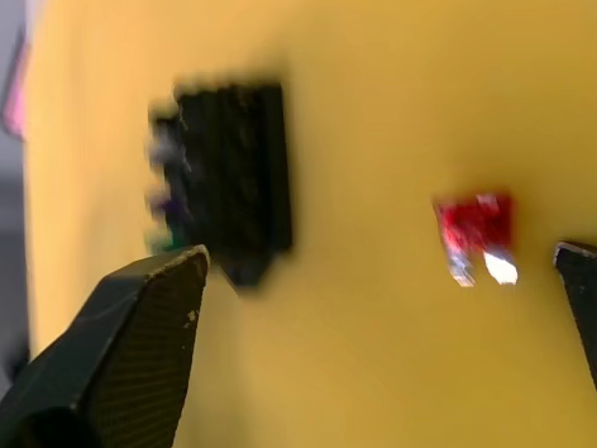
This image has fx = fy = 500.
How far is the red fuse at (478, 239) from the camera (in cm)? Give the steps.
Physical size ≈ 1.4 cm
Edges: (442, 242), (511, 238)
Size in pixels = √((511 − 442)² + (242 − 238)²) = 69 px
Distance from the camera = focal length × physical size ÷ size in pixels = 500 × 1.4 ÷ 69 = 10.1 cm
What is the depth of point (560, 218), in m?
0.10
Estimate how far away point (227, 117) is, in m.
0.16
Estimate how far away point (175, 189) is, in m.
0.17
